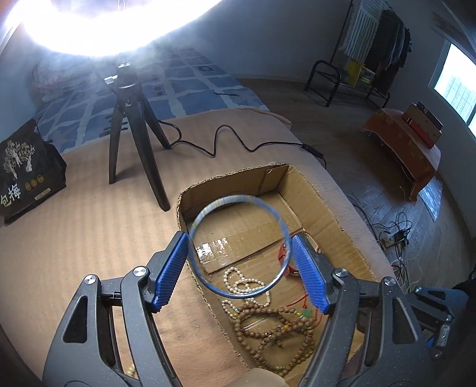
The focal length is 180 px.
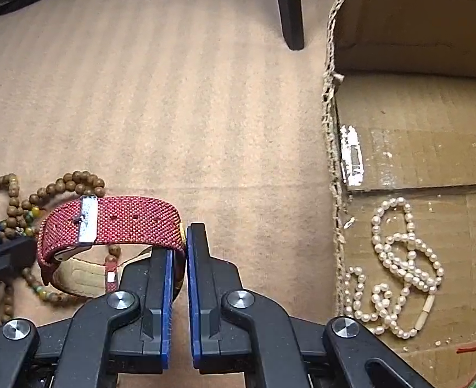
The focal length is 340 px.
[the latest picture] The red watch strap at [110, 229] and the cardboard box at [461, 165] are 18.3 centimetres apart.
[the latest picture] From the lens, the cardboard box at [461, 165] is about 16.5 centimetres away.
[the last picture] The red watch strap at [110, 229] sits 9.9 centimetres from the camera.
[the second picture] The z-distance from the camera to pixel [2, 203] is 19.2 centimetres.
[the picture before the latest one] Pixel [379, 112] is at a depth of 103.1 centimetres.
